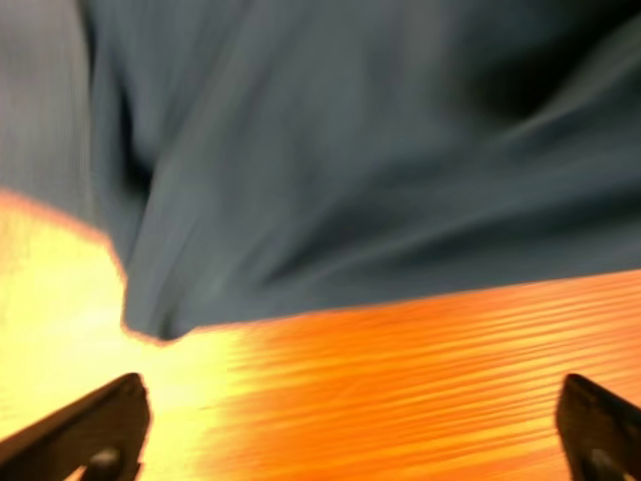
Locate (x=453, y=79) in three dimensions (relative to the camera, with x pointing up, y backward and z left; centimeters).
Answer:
(5.7, -15.0, -4.7)

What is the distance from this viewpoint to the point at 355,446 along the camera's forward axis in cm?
24.7

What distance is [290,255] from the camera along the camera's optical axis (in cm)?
17.9

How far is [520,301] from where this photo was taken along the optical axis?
206 millimetres

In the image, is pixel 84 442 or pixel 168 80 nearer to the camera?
pixel 84 442

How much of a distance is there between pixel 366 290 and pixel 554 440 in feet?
0.62

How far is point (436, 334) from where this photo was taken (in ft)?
0.69

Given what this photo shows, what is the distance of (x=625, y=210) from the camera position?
186 mm

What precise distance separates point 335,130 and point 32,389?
6.80 inches

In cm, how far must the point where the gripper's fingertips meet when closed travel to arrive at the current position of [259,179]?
9.2

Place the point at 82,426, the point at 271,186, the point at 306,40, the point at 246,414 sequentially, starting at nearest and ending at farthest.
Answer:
the point at 82,426
the point at 306,40
the point at 271,186
the point at 246,414

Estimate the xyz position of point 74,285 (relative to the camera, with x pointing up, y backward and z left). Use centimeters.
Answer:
(-1.7, -17.5, 9.5)

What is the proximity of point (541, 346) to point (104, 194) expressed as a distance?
21.9 cm

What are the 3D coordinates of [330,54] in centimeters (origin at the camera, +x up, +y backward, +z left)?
(6.1, -14.3, -0.4)

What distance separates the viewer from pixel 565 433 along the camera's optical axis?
8.8 centimetres

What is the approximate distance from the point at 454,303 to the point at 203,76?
0.472 ft

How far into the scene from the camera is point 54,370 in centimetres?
19.4

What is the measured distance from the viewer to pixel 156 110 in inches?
5.75

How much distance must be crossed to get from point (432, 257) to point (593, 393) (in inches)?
4.38

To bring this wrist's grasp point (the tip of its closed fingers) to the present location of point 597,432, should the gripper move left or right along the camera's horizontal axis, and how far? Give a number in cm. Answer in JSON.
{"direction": "right", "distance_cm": 4.5}

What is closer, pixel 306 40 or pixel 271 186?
pixel 306 40

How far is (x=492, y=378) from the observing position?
23.2cm

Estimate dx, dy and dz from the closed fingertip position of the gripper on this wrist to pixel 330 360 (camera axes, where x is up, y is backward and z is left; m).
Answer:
(-0.024, -0.115, 0.002)

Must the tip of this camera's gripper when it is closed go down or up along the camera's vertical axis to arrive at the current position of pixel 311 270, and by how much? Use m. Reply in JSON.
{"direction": "up", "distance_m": 0.021}

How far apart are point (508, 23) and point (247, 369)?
0.18 metres

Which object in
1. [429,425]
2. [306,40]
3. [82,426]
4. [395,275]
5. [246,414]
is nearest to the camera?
[82,426]

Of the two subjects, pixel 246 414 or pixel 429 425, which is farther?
pixel 429 425
